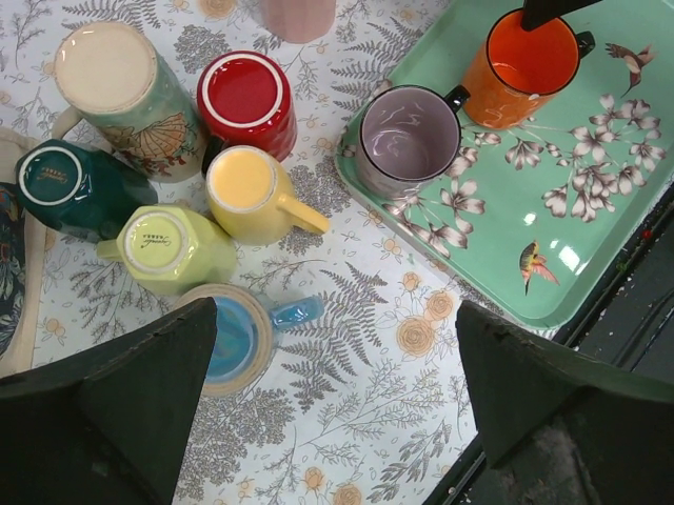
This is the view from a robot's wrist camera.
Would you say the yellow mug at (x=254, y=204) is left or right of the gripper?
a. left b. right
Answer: a
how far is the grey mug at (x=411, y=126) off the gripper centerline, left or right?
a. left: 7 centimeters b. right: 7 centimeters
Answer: b
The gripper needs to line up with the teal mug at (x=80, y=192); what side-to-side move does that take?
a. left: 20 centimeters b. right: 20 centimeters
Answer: a
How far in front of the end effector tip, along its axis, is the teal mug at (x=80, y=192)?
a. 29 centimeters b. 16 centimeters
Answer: b
